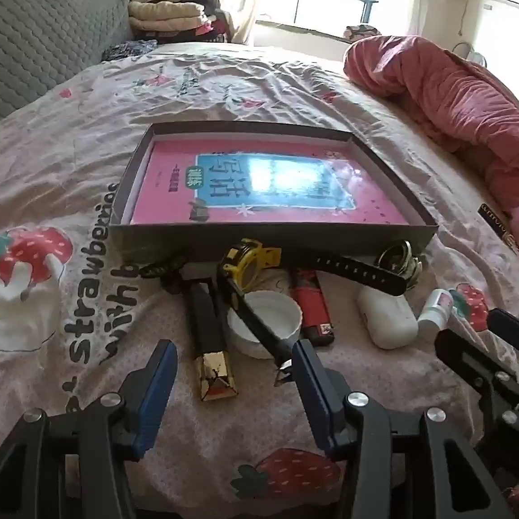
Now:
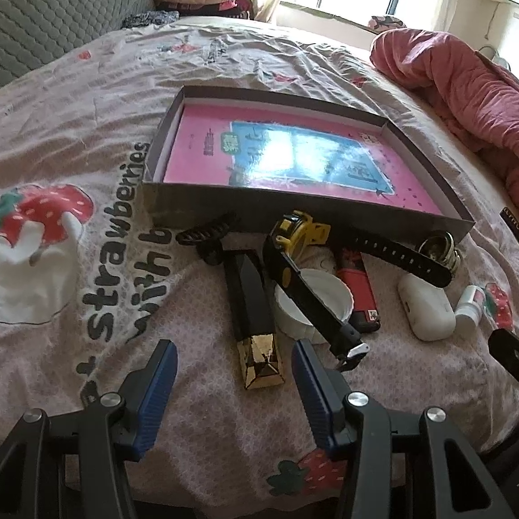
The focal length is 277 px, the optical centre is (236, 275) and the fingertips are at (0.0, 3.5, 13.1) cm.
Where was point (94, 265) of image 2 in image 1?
[73, 300]
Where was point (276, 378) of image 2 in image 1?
[228, 390]
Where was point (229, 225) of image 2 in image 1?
[186, 257]
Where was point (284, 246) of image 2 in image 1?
[231, 273]
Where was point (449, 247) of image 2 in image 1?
[407, 256]
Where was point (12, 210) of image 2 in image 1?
[4, 252]
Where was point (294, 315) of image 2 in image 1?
[242, 334]
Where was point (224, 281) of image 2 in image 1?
[184, 307]
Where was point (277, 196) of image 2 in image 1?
[232, 227]
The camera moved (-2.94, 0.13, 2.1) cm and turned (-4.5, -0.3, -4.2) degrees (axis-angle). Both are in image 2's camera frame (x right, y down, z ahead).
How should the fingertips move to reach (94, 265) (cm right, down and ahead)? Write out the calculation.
Same point in image 1: (73, 300)
Lens distortion: too large to triangulate
Estimated depth ≈ 15.4 cm
Right of the camera ≈ -8.7 cm
Down from the camera ≈ -0.6 cm
Offset = (right, down, depth) - fingertips = (-8.7, -0.6, 15.4) - (0.0, 3.5, 13.1) = (-8.7, -4.1, 2.3) cm
Between the fingers? no
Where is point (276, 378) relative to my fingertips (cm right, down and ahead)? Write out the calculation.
Same point in image 1: (228, 390)
Lens distortion: small
Without the rotation = (228, 390) rotated by (4.5, 0.3, 4.2) degrees = (222, 364)
Disparity in x = 222 - 276 = -54 px
Pixels from centre = 222 - 236 = -14 px
Depth = (focal length · move right - pixels from centre · move ahead) / disparity = (277 · (-2.94) - (-14) · 2.1) / (-54) = (-814.38 - (-29.4)) / (-54) = -784.98 / (-54) = 14.5 cm
Right of the camera ≈ 2.2 cm
Down from the camera ≈ 5.7 cm
Offset = (right, down, depth) - fingertips = (2.2, 5.7, 14.5) - (0.0, 3.5, 13.1) = (2.2, 2.2, 1.4) cm
Between the fingers? no
